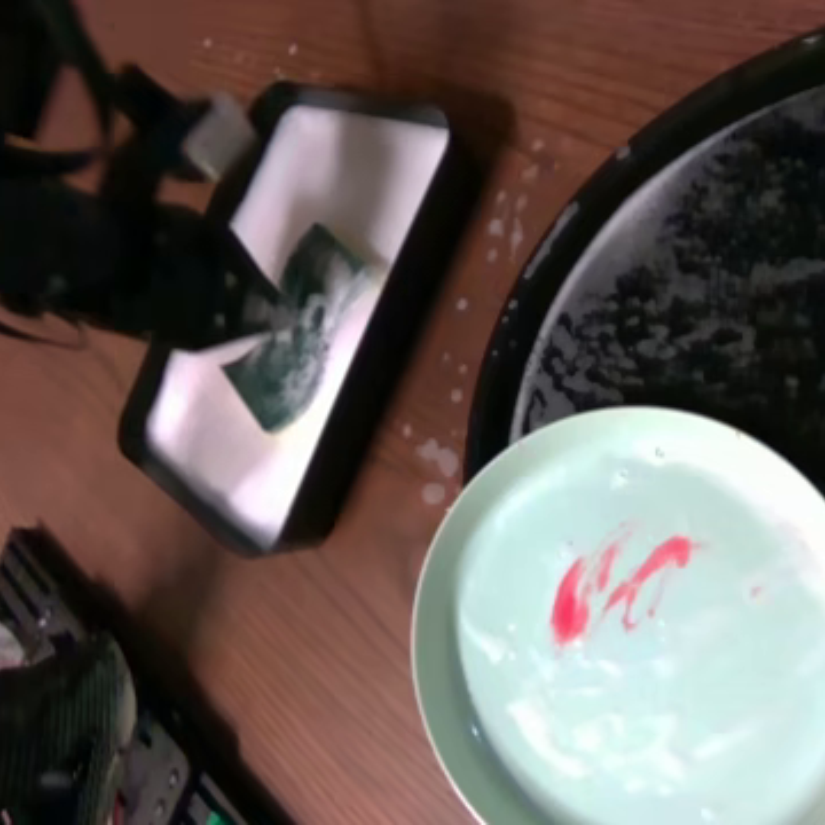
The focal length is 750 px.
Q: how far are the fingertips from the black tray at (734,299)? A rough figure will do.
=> Approximately 267 mm.
